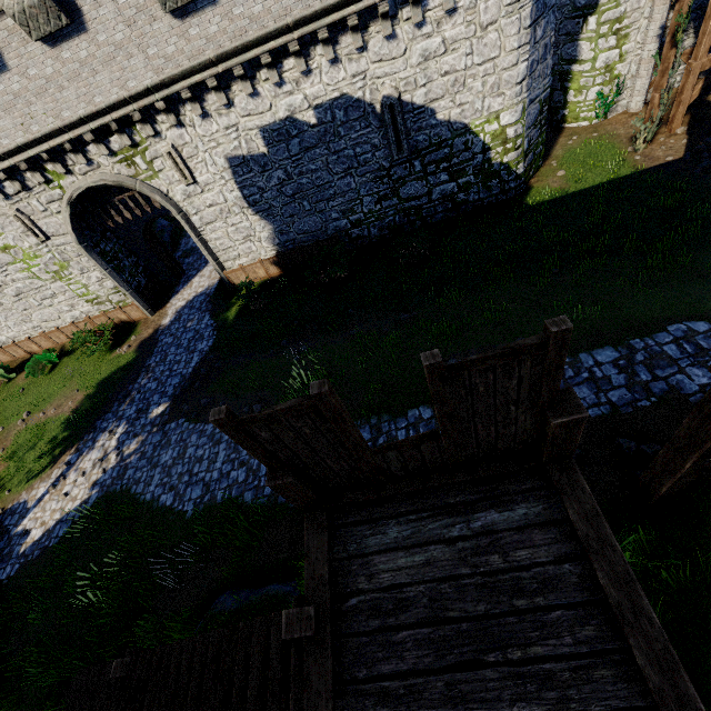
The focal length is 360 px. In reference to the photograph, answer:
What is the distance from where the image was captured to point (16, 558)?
39.2ft

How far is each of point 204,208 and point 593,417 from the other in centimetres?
1593

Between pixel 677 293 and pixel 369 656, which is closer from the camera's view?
pixel 369 656

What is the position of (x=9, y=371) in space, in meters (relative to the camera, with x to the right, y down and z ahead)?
(-19.47, 0.91, 20.00)

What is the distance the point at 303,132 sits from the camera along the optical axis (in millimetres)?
13625

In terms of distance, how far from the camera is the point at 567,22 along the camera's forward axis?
15836mm

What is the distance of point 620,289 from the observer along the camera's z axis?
10289 mm

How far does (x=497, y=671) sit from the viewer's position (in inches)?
128

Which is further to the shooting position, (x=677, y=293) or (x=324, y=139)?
(x=324, y=139)

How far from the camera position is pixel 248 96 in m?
12.6

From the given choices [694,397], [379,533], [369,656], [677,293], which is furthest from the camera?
[677,293]

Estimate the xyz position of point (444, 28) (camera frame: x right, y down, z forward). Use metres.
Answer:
(2.95, -10.80, 11.73)

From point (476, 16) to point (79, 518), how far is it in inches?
841

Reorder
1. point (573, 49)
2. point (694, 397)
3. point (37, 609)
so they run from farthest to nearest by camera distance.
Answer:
1. point (573, 49)
2. point (37, 609)
3. point (694, 397)

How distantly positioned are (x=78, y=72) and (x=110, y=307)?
35.1 feet

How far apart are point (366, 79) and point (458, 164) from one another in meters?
4.96

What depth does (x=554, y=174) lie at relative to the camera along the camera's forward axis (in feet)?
53.5

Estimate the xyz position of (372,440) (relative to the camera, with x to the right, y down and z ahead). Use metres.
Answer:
(0.43, 2.10, 8.78)

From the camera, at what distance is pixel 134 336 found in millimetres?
18422

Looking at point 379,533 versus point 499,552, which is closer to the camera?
point 499,552

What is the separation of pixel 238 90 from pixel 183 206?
16.9 ft

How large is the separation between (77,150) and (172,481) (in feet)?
41.5

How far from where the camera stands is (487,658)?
332 cm
